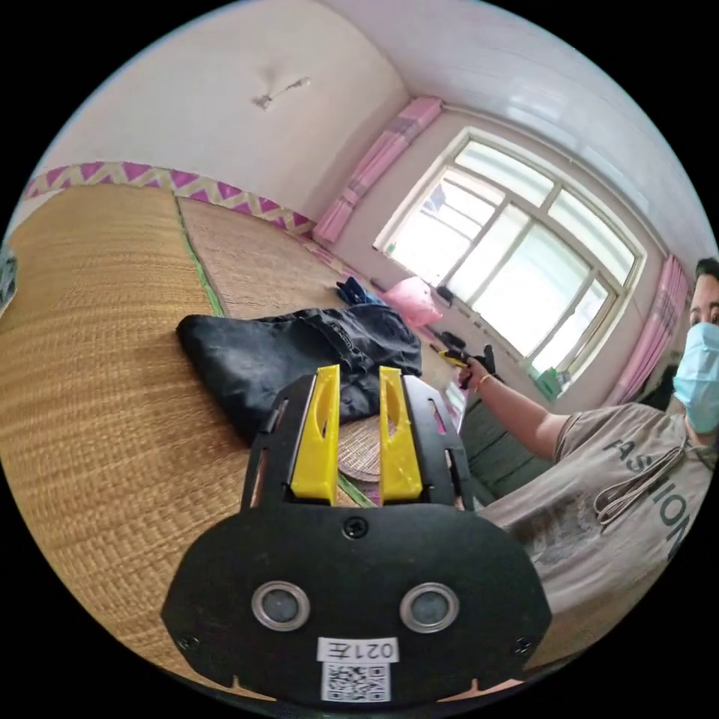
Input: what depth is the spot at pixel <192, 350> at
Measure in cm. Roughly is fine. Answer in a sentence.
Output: The spot at pixel <192, 350> has a depth from the camera of 24 cm.
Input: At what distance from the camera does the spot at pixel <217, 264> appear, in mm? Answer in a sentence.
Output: The camera is separated from the spot at pixel <217, 264> by 527 mm.
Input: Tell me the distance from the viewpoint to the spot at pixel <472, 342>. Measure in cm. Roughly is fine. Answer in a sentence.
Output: Along the camera's viewing axis, the spot at pixel <472, 342> is 182 cm out.
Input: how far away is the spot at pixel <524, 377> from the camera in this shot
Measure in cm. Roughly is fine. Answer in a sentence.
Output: The spot at pixel <524, 377> is at a depth of 162 cm.
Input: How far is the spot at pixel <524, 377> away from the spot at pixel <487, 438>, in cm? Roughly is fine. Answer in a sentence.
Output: The 3D distance between the spot at pixel <524, 377> and the spot at pixel <487, 438> comes to 66 cm.
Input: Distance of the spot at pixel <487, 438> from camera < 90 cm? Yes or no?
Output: no
